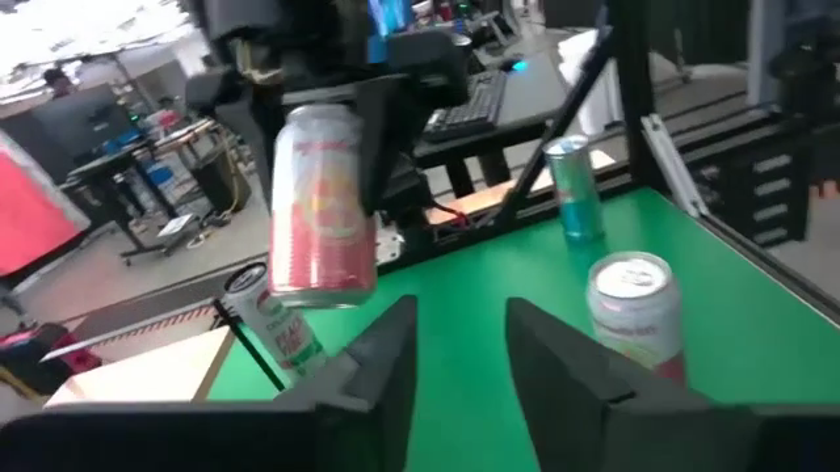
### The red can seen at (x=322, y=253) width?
5.0 centimeters

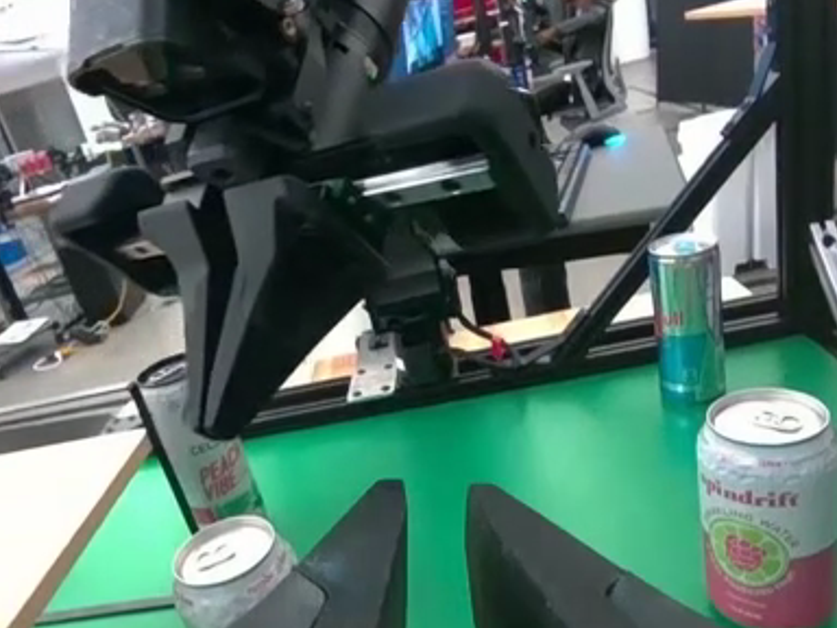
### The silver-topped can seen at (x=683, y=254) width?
5.0 centimeters

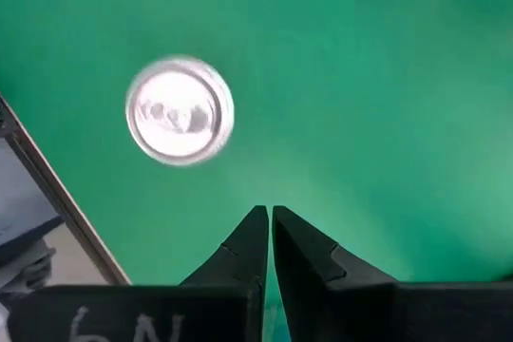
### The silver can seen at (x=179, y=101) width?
6.1 centimeters

